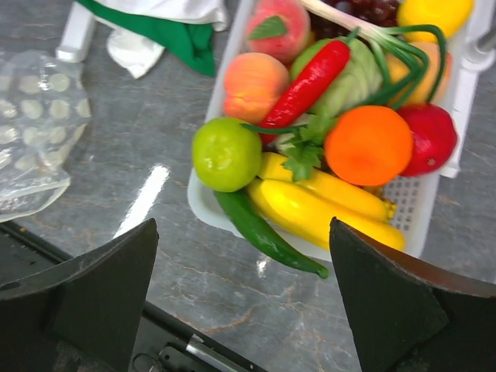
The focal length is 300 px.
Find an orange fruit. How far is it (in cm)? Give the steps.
Pixel: (369, 145)
Opposite edges: (346, 181), (393, 111)
Apparent size = √((393 - 346)² + (181 - 111)²) = 84 px
Real size ≈ 7.3 cm
Distance from the camera = focal length × real size / apparent size = 300 × 7.3 / 84 = 26.1 cm
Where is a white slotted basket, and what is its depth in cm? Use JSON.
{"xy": [414, 194], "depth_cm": 34.8}
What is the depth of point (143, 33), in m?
0.429
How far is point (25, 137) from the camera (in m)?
0.451
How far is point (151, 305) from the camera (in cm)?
42.6
